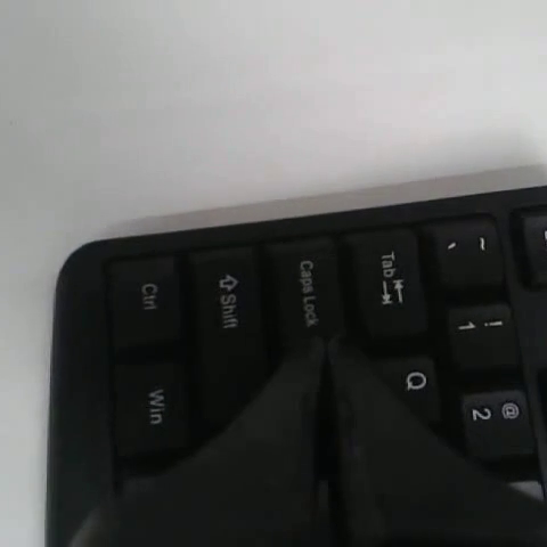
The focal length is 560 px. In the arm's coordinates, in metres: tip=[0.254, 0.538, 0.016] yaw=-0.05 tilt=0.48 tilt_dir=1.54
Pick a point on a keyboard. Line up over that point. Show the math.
Keyboard: pixel (492, 307)
Spot straight below the gripper: (323, 393)
Offset right in the picture ≈ 0.038 m
Offset up in the picture ≈ 0.022 m
Picture right, in the arm's axes = (cos(yaw), sin(yaw)) = (cos(-0.05), sin(-0.05)) = (0.999, -0.050)
Picture up, in the arm's axes = (-sin(yaw), cos(yaw)) = (0.050, 0.999)
Move = offset right * picture right + offset up * picture up = 0.038 * (0.999, -0.050) + 0.022 * (0.050, 0.999) = (0.039, 0.020) m
Target = tip + move = (0.254, 0.538) + (0.039, 0.020) = (0.293, 0.558) m
Length of the move = sqrt(0.039^2 + 0.020^2) = 0.044 m
Lined up before moving (within 0.02 m)? 0.044 >= 0.02, so no
